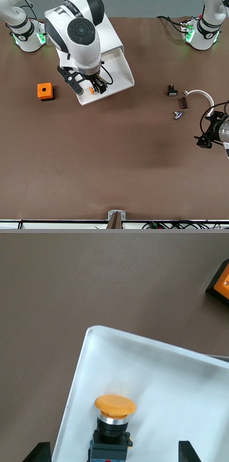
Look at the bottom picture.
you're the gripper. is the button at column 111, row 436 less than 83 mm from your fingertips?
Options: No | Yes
Yes
